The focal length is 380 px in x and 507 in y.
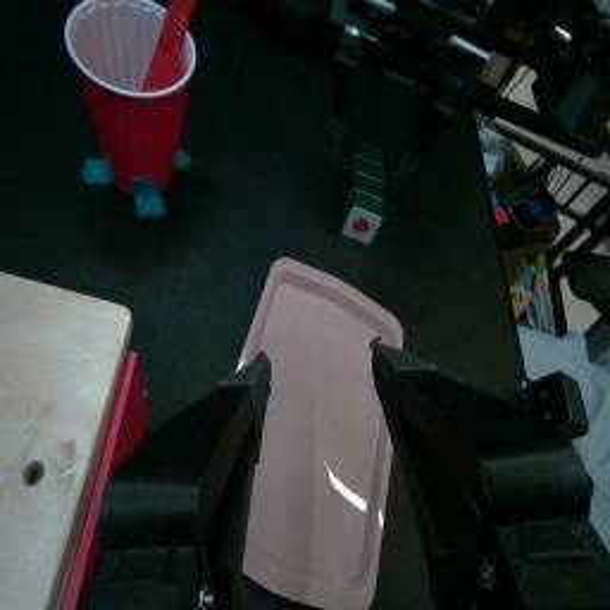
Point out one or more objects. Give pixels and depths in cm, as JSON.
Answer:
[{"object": "pink tray", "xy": [332, 442], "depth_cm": 32.6}]

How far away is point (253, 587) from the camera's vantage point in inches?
10.56

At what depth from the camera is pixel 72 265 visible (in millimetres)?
323

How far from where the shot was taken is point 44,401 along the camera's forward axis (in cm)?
17.3

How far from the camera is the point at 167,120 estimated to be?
32.4 centimetres

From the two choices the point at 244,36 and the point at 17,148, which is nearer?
the point at 17,148

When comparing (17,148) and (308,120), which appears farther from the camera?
(308,120)

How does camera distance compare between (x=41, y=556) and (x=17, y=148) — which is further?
(x=17, y=148)

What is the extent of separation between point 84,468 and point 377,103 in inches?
19.85

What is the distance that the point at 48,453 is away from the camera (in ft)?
0.544

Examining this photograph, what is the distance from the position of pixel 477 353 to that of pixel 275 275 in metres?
0.235

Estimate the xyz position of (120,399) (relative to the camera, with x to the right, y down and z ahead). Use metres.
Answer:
(-0.099, 0.037, 0.198)

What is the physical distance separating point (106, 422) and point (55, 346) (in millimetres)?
38

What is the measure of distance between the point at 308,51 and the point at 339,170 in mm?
173

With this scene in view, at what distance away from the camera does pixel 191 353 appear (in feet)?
1.063

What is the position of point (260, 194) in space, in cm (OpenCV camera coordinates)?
(-5.0, -9.4, 41.3)

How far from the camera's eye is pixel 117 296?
0.324 m

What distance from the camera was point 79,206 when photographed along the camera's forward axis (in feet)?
1.136
